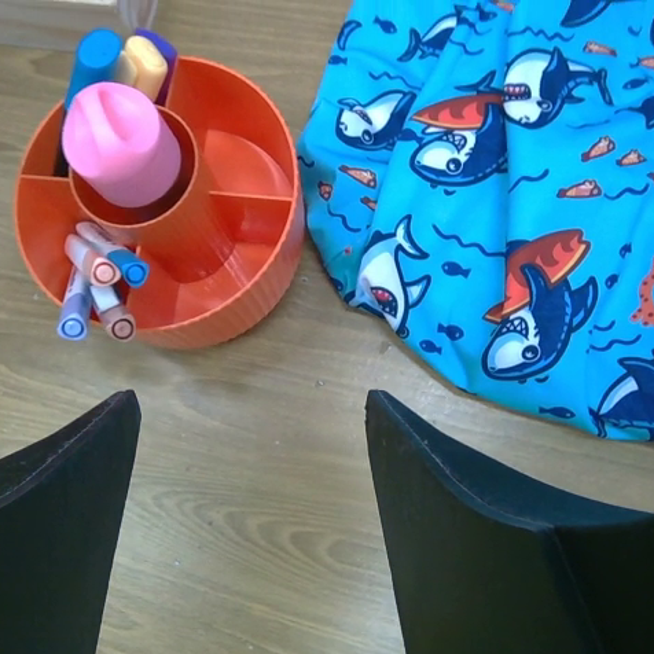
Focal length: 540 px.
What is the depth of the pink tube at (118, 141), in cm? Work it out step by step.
True span ≈ 5.1 cm
Edges: (74, 97), (167, 190)
Span in the image = √((167 − 74)² + (190 − 97)²) = 132 px
Depth = focal length × true span ÷ span in the image = 540 × 5.1 ÷ 132 = 20.9 cm
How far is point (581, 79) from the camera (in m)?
0.317
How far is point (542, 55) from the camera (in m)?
0.319
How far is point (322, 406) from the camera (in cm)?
33.5
